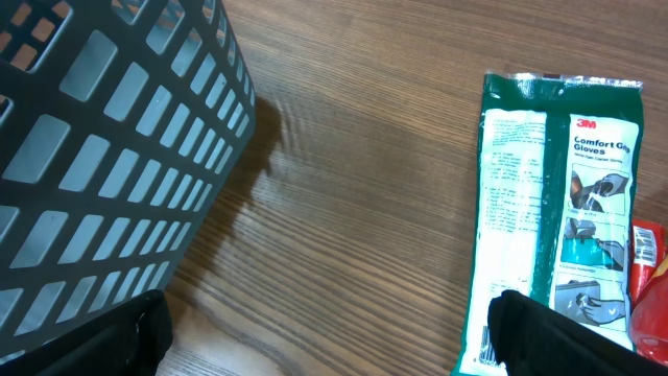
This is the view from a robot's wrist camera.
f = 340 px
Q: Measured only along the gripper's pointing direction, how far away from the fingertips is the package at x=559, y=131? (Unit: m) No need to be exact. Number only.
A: 0.22
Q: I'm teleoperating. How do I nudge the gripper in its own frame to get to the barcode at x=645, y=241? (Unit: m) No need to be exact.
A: right 0.26, down 0.09 and forward 0.16
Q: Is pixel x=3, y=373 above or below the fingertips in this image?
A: below
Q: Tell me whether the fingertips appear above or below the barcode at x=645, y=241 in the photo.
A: below
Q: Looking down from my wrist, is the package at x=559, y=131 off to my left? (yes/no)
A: no
